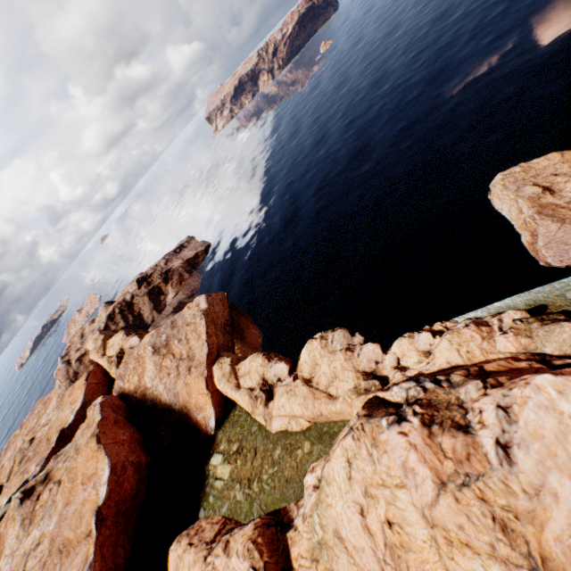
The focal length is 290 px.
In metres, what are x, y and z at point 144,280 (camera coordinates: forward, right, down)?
(78.00, -38.63, -1.34)

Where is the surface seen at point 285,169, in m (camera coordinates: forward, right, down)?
(78.06, 0.12, -31.83)

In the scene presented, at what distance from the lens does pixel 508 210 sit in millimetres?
30000

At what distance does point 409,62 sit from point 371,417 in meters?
79.0

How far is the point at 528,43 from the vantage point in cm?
4316

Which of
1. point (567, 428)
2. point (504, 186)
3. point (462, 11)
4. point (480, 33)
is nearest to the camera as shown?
point (567, 428)

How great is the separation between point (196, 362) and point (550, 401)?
39506 millimetres

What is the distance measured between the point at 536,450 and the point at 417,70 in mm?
72319

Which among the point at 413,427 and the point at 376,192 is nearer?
the point at 413,427

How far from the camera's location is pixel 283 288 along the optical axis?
49156 mm

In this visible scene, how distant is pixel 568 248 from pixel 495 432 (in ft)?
64.2

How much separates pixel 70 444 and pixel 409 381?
189 ft

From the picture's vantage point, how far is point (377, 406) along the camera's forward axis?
21422 millimetres

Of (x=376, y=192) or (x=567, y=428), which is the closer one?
(x=567, y=428)

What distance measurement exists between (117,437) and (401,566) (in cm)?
3767

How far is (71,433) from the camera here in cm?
5522

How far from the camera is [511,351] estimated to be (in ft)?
68.3

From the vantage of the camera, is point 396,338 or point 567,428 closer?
point 567,428

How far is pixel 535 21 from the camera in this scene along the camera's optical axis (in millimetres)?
44812

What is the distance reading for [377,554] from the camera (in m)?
15.9

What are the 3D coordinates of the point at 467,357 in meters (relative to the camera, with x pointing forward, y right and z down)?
(21.80, 13.93, 5.48)

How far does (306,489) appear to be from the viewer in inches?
945

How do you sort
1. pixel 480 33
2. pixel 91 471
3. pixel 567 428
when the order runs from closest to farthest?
pixel 567 428 → pixel 91 471 → pixel 480 33
